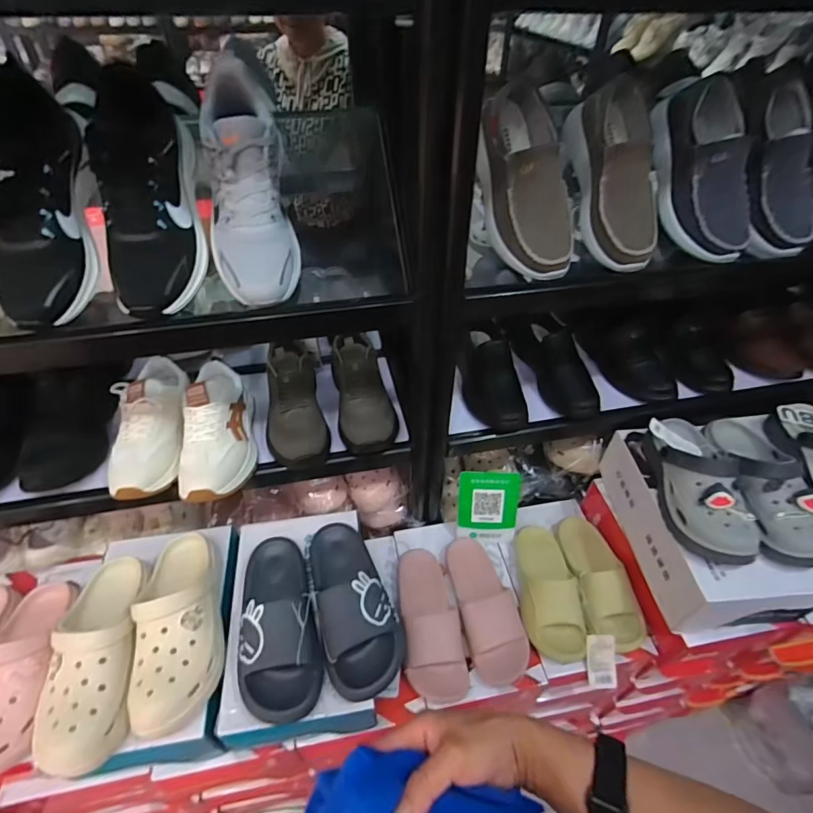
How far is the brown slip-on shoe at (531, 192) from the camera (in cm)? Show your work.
Opposite edges: (507, 82), (540, 281)
True span across the view ≈ 27.2 cm
Span in the image = √((540 − 507)² + (281 − 82)²) = 202 px
Focal length ≈ 450 px
Depth = focal length × true span ÷ span in the image = 450 × 27.2 ÷ 202 = 60.6 cm
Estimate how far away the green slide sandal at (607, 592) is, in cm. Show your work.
Opposite edges: (578, 516), (624, 653)
True span across the view ≈ 25.7 cm
Span in the image = √((624 − 578)² + (653 − 516)²) = 145 px
Depth = focal length × true span ÷ span in the image = 450 × 25.7 ÷ 145 = 79.8 cm
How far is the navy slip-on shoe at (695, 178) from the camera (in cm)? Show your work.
Opposite edges: (700, 78), (712, 262)
True span across the view ≈ 27.3 cm
Span in the image = √((712 − 700)² + (262 − 78)²) = 184 px
Depth = focal length × true span ÷ span in the image = 450 × 27.3 ÷ 184 = 66.8 cm
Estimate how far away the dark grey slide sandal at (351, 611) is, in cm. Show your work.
Opposite edges: (336, 522), (373, 698)
True span across the view ≈ 26.7 cm
Span in the image = √((373 − 336)² + (698 − 522)²) = 180 px
Depth = focal length × true span ÷ span in the image = 450 × 26.7 ÷ 180 = 66.8 cm
